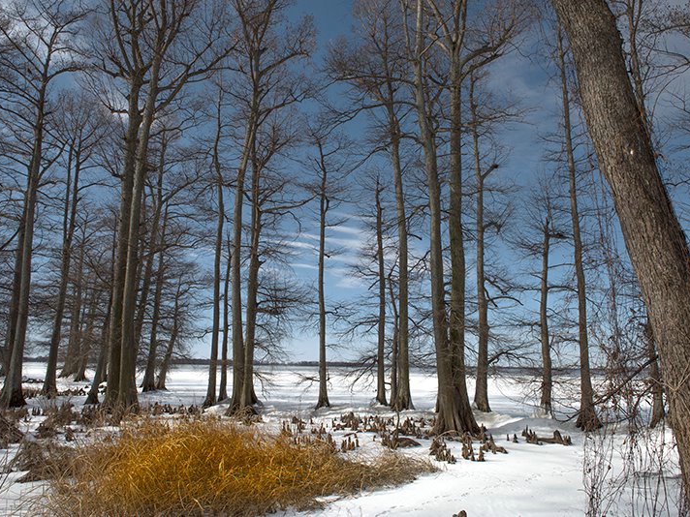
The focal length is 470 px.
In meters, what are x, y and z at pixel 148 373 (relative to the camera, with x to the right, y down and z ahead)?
(-9.03, 5.30, 21.98)

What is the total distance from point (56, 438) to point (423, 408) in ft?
39.5

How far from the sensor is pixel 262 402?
1713 cm

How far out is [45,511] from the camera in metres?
3.96

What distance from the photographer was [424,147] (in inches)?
396

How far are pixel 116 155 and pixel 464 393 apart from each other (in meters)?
13.5

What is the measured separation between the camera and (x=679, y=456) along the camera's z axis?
3484 mm

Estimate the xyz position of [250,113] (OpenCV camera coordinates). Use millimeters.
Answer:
(-2759, -4242, 13868)

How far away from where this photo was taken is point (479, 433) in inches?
353

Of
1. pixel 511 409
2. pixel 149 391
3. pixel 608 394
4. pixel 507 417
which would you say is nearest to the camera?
pixel 608 394

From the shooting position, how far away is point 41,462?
17.2ft

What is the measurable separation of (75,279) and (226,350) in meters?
7.33

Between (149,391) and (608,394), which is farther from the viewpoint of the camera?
(149,391)

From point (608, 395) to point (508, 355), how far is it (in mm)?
6716

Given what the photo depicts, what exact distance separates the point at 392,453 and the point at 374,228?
12.2 m

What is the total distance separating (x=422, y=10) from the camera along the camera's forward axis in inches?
416

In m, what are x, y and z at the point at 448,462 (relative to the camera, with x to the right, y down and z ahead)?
(1.42, 2.80, 6.42)

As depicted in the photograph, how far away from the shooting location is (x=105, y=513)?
153 inches

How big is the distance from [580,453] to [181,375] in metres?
40.2

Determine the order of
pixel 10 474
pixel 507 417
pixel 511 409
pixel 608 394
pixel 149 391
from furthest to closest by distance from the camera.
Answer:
pixel 149 391
pixel 511 409
pixel 507 417
pixel 10 474
pixel 608 394

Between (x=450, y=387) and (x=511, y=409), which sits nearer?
(x=450, y=387)

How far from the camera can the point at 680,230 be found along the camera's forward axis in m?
3.70

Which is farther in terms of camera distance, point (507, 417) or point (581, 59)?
point (507, 417)
